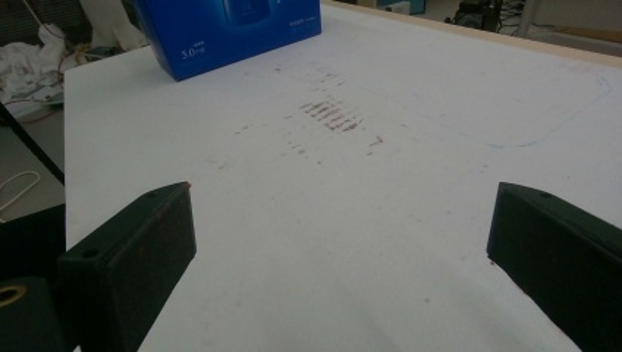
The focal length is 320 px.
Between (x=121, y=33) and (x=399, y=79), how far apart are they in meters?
2.778

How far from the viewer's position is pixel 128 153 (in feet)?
0.956

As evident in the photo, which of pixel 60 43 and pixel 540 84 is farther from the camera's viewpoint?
pixel 60 43

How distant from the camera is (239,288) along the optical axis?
0.555 ft

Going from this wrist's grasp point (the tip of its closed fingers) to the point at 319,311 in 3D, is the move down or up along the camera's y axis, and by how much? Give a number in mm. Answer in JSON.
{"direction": "down", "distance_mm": 59}

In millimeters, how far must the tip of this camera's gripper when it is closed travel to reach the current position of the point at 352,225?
82

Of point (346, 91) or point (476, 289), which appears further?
point (346, 91)

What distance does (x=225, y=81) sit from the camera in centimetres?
38.1

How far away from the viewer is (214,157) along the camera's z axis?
26.5 centimetres

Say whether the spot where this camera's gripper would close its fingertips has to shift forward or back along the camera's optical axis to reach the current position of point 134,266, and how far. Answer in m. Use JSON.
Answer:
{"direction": "back", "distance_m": 0.049}

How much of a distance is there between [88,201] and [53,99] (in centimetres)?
277.4

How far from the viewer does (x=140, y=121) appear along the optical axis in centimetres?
33.7

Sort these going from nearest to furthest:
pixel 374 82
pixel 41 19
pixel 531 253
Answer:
1. pixel 531 253
2. pixel 374 82
3. pixel 41 19

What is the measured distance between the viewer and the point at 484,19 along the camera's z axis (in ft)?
4.753

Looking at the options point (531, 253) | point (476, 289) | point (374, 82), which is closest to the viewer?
point (531, 253)

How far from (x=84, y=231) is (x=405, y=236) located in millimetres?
214

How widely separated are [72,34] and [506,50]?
10.984ft

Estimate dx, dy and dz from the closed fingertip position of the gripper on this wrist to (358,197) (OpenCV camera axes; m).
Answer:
(0.022, 0.007, 0.094)

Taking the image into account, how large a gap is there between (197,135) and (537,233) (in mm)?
276

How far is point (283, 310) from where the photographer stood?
15.6 cm

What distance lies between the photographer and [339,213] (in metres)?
0.199

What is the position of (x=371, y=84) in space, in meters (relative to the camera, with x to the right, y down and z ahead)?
(0.062, -0.093, 0.325)

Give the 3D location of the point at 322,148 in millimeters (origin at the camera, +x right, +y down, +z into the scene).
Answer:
(9, -21, 253)

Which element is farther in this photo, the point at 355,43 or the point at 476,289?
the point at 355,43

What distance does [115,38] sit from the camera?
2.481m

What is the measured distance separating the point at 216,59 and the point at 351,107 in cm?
21.2

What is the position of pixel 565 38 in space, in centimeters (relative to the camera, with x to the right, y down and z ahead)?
(110.8, -59.6, 137.8)
